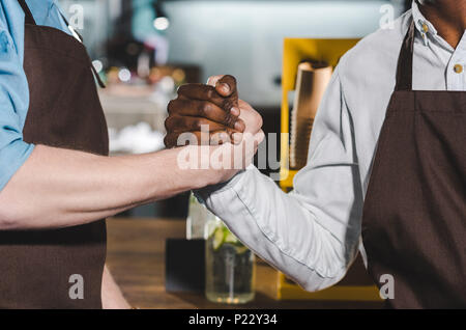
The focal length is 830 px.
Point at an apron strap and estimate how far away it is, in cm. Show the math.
Pixel: (406, 61)
Endpoints: (402, 89), (413, 20)
Size in the image = sqrt((413 - 402)**2 + (89 - 20)**2) = 70 px
Physical size ~ 13.0 cm
Depth = focal length * physical size / size in the image = 830 * 13.0 / 70 = 154.1 cm
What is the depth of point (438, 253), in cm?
141.3
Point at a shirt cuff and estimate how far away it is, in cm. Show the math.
Pixel: (220, 187)
Endpoints: (197, 197), (253, 166)
Size in the image = sqrt((253 - 197)**2 + (197 - 166)**2) = 64 px
Physical size ~ 11.3 cm
Depth = focal length * physical size / size in the image = 830 * 11.3 / 64 = 146.5 cm
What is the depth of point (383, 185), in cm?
144.8
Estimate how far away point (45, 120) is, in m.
1.361
